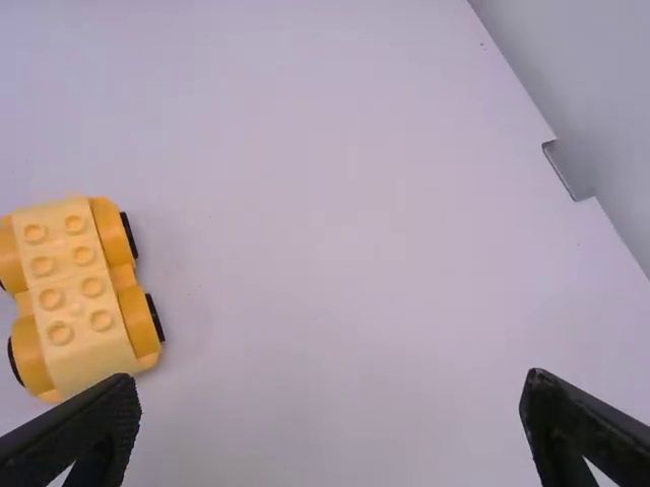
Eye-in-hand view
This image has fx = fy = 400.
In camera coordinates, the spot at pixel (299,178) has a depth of 279 mm.
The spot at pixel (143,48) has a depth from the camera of 278 mm.
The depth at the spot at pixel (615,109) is 366 mm.
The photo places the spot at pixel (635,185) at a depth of 368 mm.
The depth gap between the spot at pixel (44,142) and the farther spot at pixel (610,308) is 100 mm.
